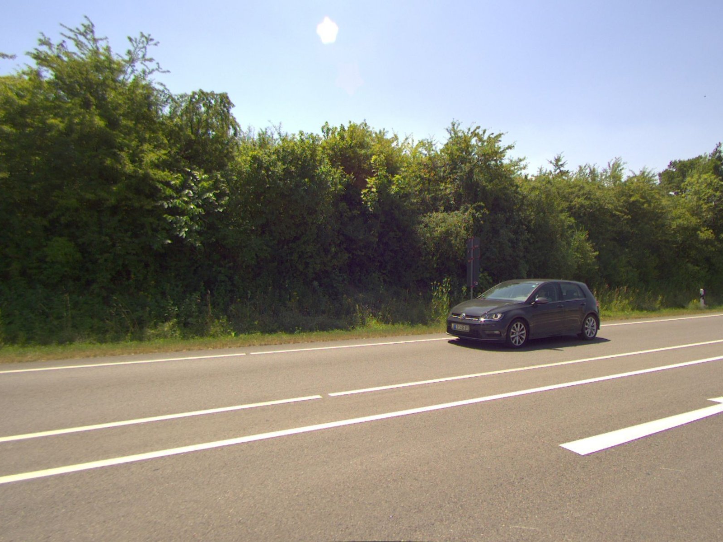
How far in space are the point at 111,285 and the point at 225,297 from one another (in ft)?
9.42

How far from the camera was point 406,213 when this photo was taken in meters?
16.4

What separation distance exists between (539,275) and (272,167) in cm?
1405

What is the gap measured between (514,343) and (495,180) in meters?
10.8

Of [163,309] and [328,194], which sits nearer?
[163,309]

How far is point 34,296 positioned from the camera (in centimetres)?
1068

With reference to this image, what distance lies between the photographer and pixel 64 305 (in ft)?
36.4

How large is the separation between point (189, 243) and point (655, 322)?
14.6 meters

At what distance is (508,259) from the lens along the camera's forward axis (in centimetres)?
1873

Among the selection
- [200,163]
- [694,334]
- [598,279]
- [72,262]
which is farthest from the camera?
[598,279]

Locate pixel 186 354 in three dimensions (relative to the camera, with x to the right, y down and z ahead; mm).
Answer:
(-3056, 1416, 7963)

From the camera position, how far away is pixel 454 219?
53.0 ft

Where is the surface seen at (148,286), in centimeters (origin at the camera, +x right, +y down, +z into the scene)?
(-577, 39, 1240)

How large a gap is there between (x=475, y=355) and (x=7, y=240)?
11473 millimetres

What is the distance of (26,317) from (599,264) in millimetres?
22555

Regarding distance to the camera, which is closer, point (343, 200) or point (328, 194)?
point (328, 194)

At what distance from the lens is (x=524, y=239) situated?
62.8ft

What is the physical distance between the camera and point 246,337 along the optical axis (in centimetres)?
974

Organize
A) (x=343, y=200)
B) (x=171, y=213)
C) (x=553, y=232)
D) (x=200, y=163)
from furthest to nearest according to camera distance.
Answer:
(x=553, y=232), (x=343, y=200), (x=200, y=163), (x=171, y=213)

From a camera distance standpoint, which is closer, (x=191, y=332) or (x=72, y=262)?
(x=191, y=332)

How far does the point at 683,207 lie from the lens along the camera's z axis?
2845 cm

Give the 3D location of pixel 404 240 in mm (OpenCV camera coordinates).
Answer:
(1595, -1098, 16316)

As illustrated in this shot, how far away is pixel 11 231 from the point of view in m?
11.4
